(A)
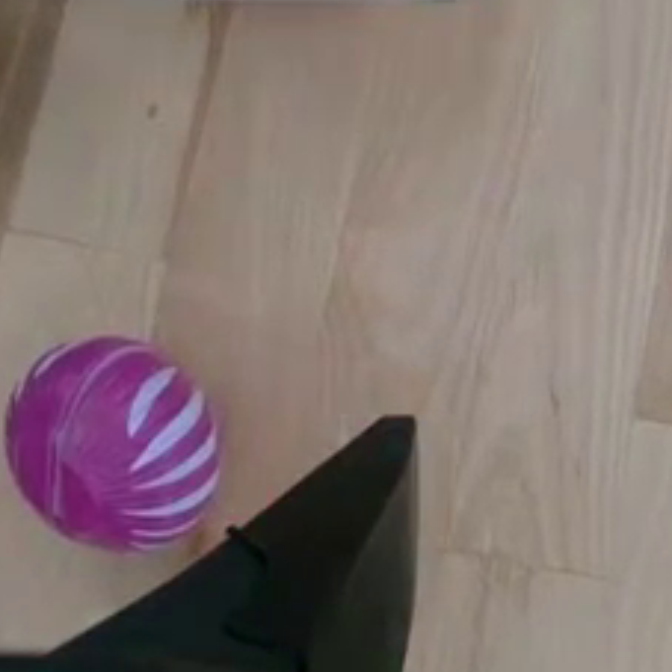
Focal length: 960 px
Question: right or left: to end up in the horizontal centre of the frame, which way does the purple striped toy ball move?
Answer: right

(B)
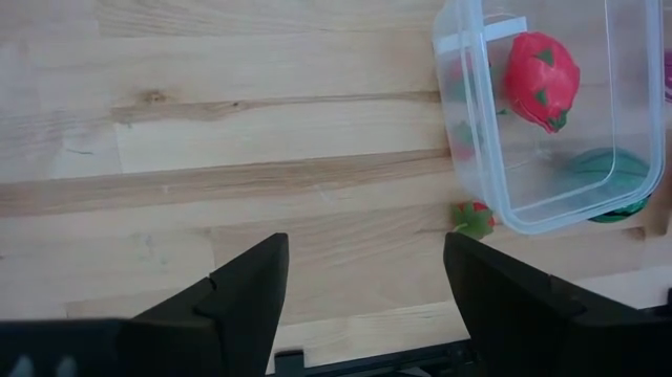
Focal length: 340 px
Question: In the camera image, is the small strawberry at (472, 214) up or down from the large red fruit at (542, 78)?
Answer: down

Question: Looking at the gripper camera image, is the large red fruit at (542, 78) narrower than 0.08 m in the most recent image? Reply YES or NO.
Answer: YES.

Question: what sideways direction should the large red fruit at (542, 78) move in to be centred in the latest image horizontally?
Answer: left

